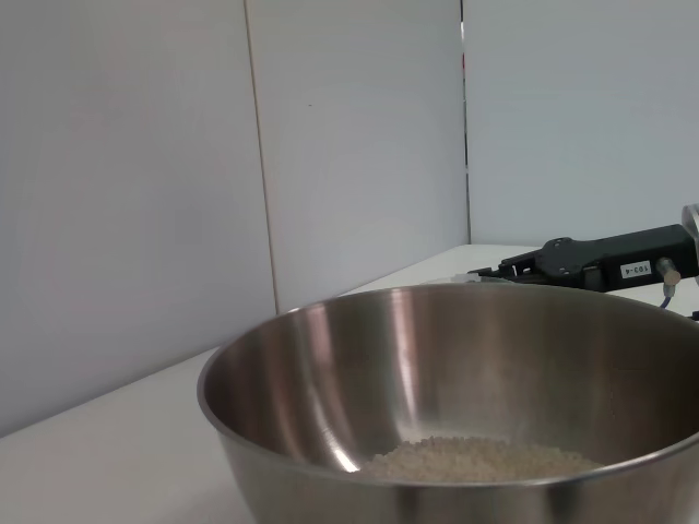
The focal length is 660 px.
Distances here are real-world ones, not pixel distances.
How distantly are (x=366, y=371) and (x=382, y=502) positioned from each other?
18.2cm

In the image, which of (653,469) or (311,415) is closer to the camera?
(653,469)

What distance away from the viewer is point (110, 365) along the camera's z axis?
51.3cm

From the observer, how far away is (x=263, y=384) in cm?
32.2

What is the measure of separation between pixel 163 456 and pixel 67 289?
15.4 cm

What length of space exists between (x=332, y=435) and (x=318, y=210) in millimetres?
367

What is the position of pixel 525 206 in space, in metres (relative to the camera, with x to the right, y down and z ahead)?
(0.246, -0.078, 0.893)

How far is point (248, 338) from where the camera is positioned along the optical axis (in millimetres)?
318

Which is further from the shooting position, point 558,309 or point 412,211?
point 412,211

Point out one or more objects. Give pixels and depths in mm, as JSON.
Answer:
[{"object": "rice", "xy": [471, 461], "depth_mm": 357}, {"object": "bowl", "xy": [459, 359], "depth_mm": 383}]

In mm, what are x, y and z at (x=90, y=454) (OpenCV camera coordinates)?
(-154, 116, 411)

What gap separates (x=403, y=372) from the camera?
1.256 feet

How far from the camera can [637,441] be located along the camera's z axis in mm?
309

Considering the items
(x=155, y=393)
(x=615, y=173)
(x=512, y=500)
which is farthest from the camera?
(x=615, y=173)

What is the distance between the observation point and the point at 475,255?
87.1cm

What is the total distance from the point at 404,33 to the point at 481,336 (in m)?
0.516

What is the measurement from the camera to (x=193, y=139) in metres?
0.557

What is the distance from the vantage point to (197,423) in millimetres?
443
